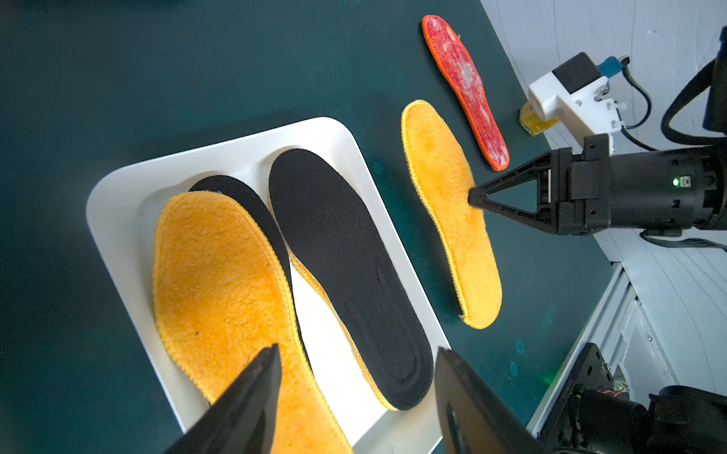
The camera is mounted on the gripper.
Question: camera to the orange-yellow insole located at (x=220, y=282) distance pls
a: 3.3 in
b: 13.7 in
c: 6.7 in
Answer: c: 6.7 in

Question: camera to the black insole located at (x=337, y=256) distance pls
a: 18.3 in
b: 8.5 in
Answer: b: 8.5 in

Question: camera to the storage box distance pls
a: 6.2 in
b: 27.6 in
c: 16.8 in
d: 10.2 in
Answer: a: 6.2 in

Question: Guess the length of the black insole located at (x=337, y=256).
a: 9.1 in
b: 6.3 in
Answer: a: 9.1 in

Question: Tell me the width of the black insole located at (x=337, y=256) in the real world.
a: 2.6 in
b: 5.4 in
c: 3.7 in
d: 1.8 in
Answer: a: 2.6 in

